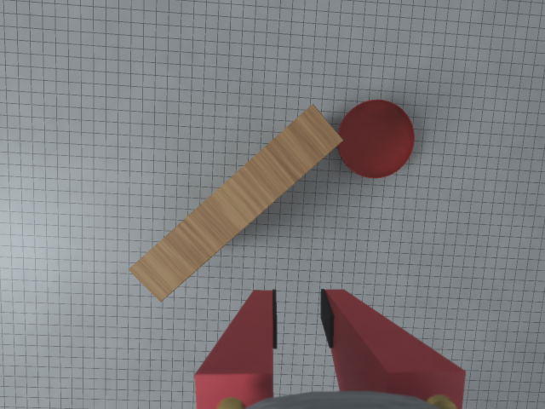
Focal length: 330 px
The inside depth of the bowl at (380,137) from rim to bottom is 0.9 inches.
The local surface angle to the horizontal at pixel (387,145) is 2 degrees.
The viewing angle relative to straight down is 7 degrees.
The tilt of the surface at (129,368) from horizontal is 0 degrees.
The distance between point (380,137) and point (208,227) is 10.7 inches.
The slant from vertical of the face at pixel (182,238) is 90 degrees.
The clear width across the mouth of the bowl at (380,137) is 3.7 inches.
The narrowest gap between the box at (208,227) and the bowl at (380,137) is 1.1 inches.
